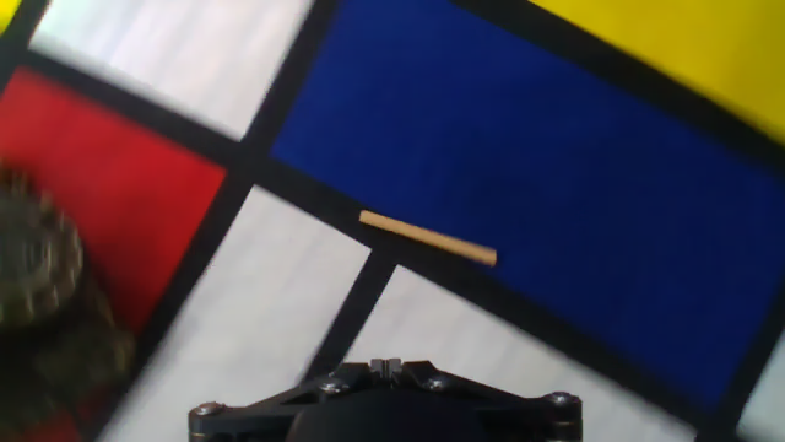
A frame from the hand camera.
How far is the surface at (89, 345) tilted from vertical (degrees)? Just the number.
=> 45
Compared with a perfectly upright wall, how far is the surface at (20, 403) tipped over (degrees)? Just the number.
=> 41
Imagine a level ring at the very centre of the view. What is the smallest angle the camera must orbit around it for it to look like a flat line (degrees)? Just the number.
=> 89
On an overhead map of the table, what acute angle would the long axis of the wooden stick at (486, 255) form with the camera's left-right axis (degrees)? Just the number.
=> 19
